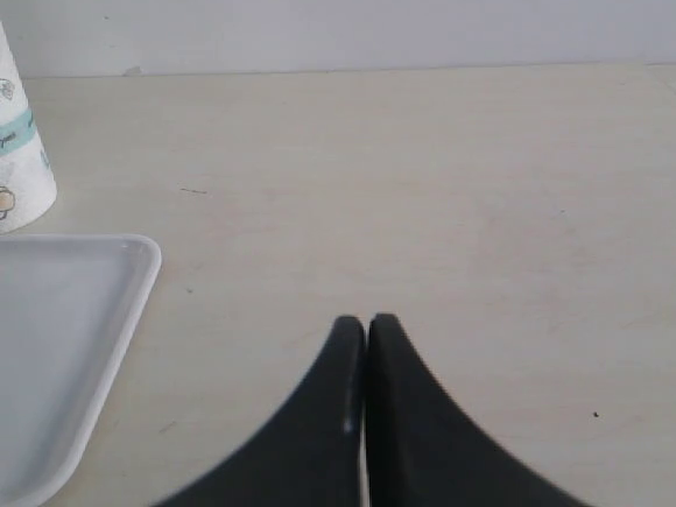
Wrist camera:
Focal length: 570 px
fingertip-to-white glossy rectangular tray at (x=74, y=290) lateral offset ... left by 18.3 cm
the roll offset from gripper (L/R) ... left by 24.2 cm
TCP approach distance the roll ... 29.5 cm
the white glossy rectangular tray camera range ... 36.3 cm
